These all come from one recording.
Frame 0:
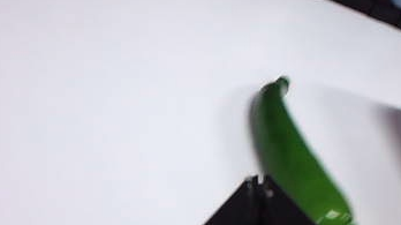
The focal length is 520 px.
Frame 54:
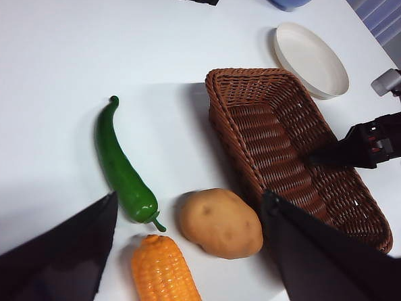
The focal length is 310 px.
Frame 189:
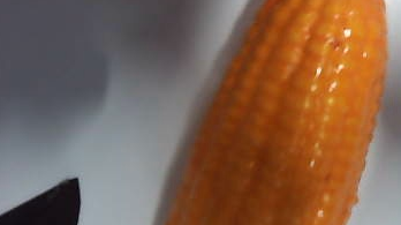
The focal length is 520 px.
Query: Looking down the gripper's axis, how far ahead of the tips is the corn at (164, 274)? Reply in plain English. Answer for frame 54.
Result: The axial distance from the jaws to the corn at (164, 274) is 9.2 cm.
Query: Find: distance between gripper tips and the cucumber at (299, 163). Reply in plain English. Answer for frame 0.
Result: From the fingertips, the distance to the cucumber at (299, 163) comes to 17.0 cm.
